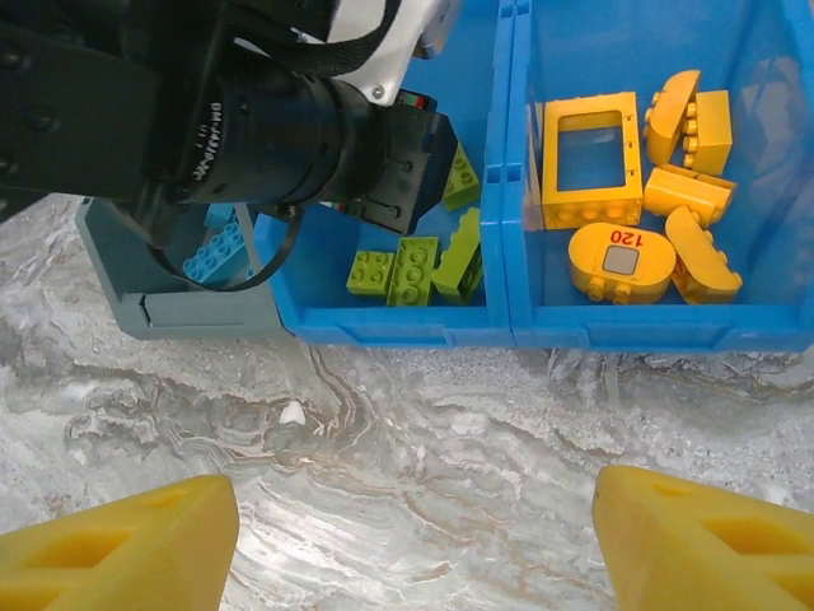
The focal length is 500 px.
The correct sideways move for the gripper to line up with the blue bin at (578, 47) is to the right.
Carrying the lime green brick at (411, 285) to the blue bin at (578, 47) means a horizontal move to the right in the frame.
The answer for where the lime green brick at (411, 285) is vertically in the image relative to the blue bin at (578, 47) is down.
